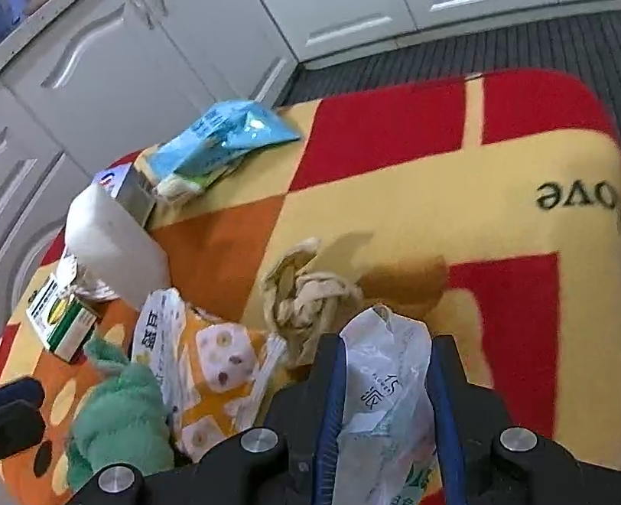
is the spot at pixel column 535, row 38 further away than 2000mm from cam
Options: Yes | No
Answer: No
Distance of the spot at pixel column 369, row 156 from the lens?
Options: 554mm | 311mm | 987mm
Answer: 311mm
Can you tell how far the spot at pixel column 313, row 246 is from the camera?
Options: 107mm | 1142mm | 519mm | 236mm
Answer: 236mm
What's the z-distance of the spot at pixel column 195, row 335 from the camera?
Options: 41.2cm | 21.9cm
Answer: 21.9cm
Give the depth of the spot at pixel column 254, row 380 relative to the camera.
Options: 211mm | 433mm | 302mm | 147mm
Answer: 211mm
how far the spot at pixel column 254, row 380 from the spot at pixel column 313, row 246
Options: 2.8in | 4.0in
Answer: 2.8in
